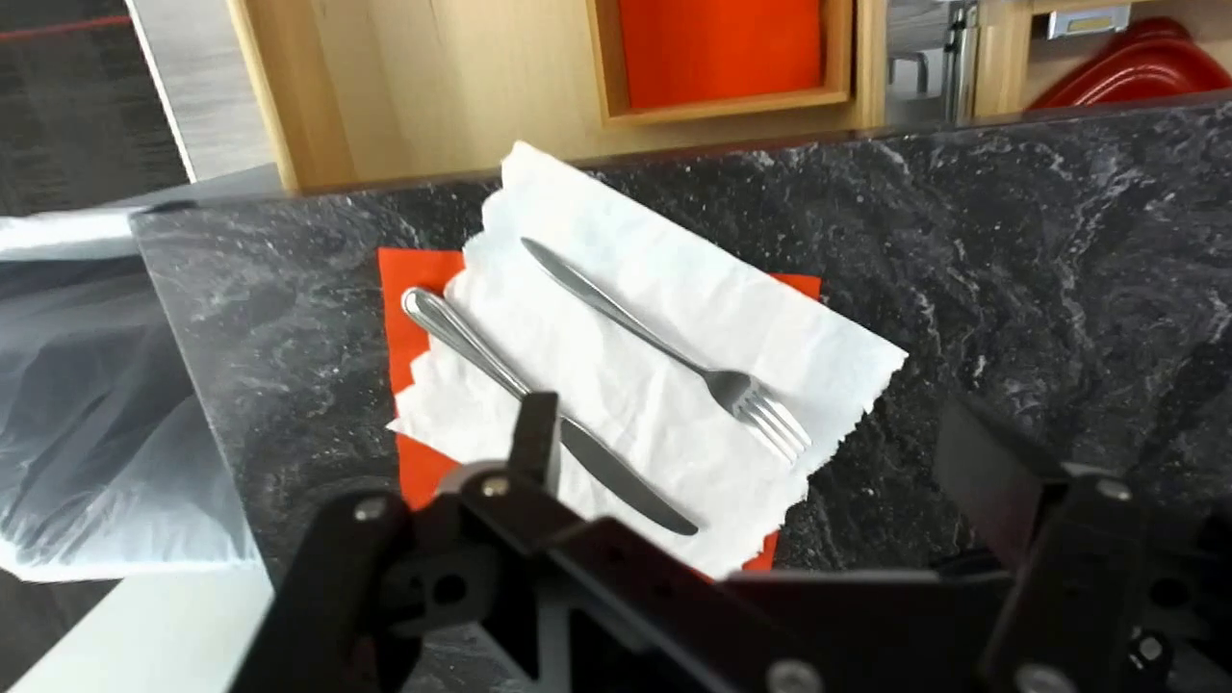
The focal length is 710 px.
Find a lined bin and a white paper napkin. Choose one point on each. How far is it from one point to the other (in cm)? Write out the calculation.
Lined bin: pixel (106, 386), depth ~ 85.6 cm
White paper napkin: pixel (847, 359), depth ~ 39.6 cm
Difference in the image plane ~ 75.2 cm
Depth difference = 85.6 - 39.6 = 46.0 cm
Distance = sqrt(difference in the image plane**2 + depth difference**2) = sqrt(75.2**2 + 46.0**2) = 88.2 cm
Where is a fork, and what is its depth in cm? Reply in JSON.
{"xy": [736, 390], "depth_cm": 41.1}
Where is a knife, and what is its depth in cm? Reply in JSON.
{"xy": [617, 473], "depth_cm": 44.1}
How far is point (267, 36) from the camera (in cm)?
44.3
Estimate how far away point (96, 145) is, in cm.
137.5
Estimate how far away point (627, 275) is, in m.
0.389
